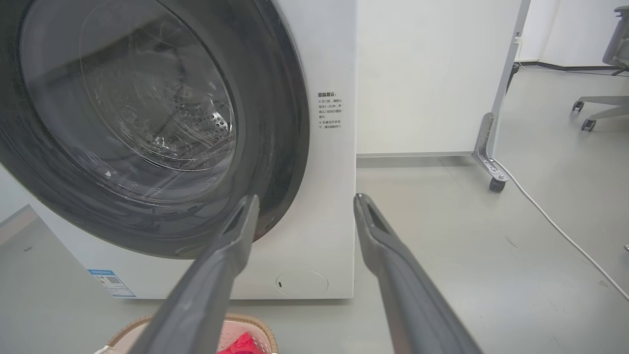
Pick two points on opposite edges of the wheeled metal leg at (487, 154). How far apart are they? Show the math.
True size ≈ 24.8 cm
Edge pixels: (481, 125), (495, 192)
Size in the image = √((495 - 481)² + (192 - 125)²) = 68 px
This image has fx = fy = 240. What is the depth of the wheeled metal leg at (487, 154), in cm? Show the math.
Distance from the camera = focal length × true size / size in the image = 240 × 24.8 / 68 = 87.5 cm
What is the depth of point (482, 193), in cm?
80.8
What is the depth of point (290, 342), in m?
0.47
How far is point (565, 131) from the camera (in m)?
1.16
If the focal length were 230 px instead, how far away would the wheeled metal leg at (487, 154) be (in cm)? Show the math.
Distance from the camera = focal length × true size / size in the image = 230 × 24.8 / 68 = 83.9 cm
